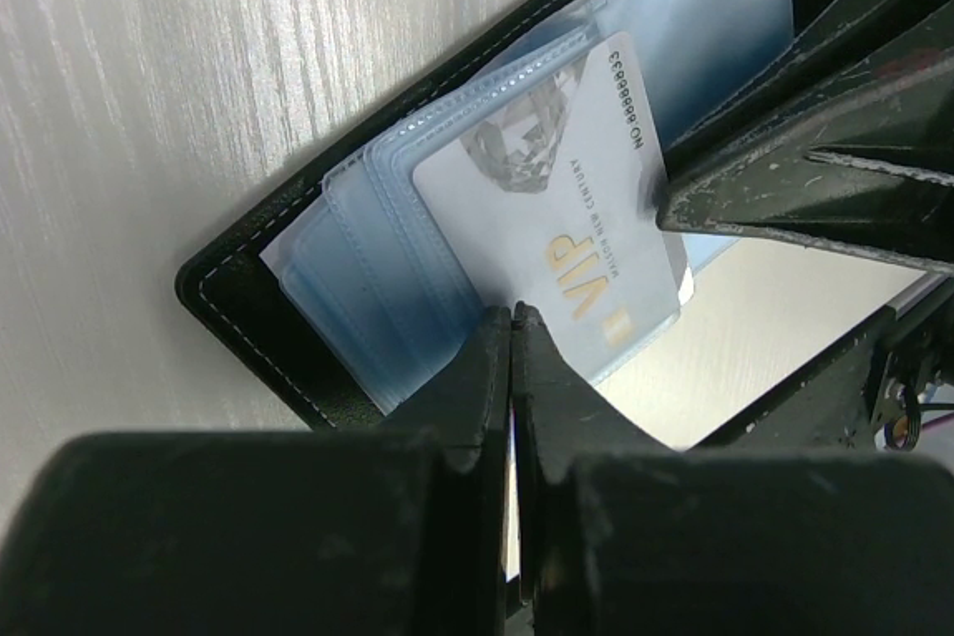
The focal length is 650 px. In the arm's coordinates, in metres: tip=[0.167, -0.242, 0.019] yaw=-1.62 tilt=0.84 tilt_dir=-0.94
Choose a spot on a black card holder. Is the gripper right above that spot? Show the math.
Black card holder: pixel (224, 286)
Where the gripper would land: (484, 306)
Offset right in the image ≈ -0.057 m
Offset up in the image ≈ 0.025 m
Image right, in the arm's axes = (cos(yaw), sin(yaw)) = (cos(-1.62), sin(-1.62)) = (-0.049, -0.999)
Image up, in the arm's axes = (-sin(yaw), cos(yaw)) = (0.999, -0.049)
Move = offset right · image right + offset up · image up = -0.057 · (-0.049, -0.999) + 0.025 · (0.999, -0.049) = (0.028, 0.056) m
New position = tip + move = (0.167, -0.242) + (0.028, 0.056) = (0.195, -0.186) m
Distance to move = √(0.028² + 0.056²) = 0.063 m
Lined up (within 0.02 m)? 0.063 ≥ 0.02, so no
